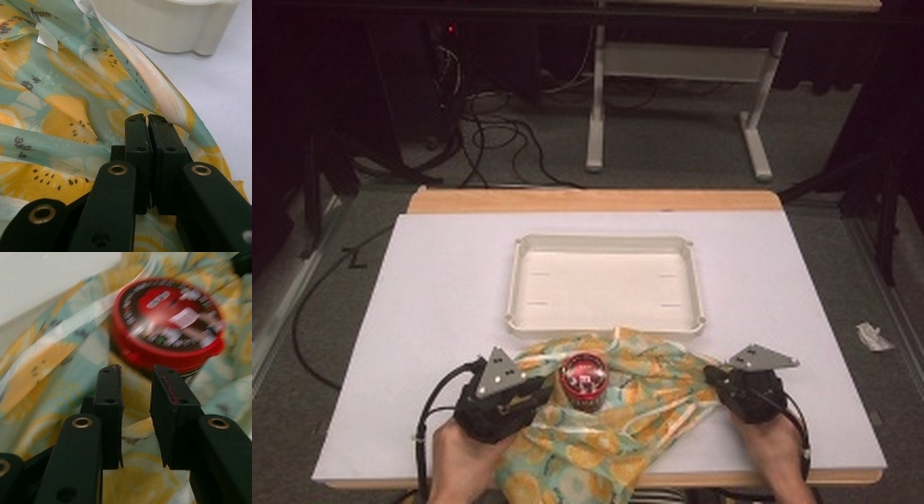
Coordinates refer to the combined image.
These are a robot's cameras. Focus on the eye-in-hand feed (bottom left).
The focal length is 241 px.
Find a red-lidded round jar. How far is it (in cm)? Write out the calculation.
Position in the image: (168, 322)
Edges: (112, 317), (224, 332)
Span in the image = √((224 − 112)² + (332 − 317)²) = 113 px
Physical span ≈ 6.1 cm
Distance = focal length × physical span ÷ span in the image = 241 × 6.1 ÷ 113 = 13.0 cm
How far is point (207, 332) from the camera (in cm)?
12.7
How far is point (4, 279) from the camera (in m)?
0.247
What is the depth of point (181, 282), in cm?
14.2
